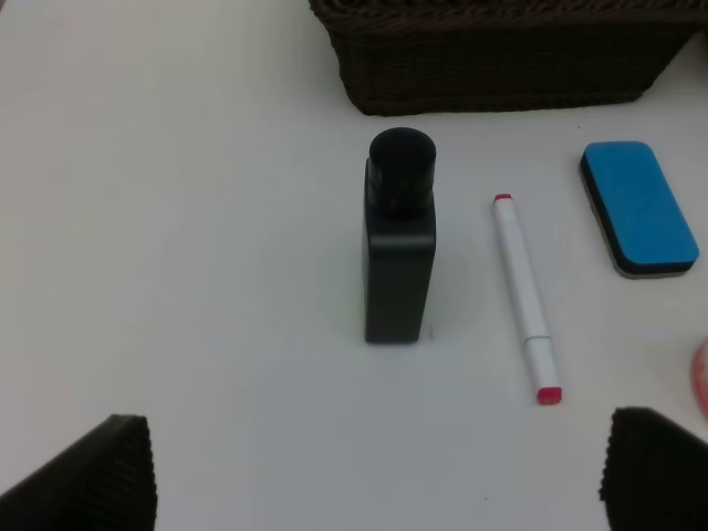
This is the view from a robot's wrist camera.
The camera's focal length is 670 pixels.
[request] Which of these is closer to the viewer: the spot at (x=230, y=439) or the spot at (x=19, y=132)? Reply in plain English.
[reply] Should be the spot at (x=230, y=439).
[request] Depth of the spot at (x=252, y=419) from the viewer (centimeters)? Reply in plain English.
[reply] About 38.3 cm.
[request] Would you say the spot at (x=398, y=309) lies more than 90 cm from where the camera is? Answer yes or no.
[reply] no
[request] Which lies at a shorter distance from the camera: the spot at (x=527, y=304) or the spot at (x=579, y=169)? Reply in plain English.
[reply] Closer: the spot at (x=527, y=304)
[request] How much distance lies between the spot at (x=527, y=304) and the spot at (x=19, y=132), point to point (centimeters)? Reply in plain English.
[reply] Best guess: 39.2 cm.
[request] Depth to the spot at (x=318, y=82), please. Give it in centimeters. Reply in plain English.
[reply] 55.4 cm from the camera.
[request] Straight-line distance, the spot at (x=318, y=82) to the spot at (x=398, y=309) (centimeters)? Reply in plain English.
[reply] Around 25.7 cm, point to point.
